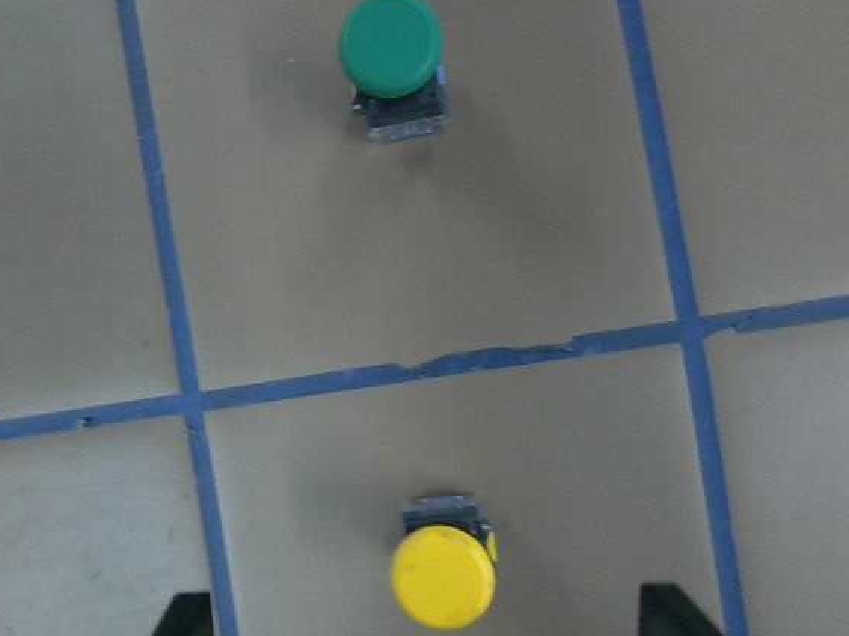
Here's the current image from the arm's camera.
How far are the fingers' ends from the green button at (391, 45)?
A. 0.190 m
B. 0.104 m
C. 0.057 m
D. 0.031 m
A

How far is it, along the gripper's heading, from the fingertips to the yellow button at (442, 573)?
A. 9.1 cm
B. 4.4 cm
A

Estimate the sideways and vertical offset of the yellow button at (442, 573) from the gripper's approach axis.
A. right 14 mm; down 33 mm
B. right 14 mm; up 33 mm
A

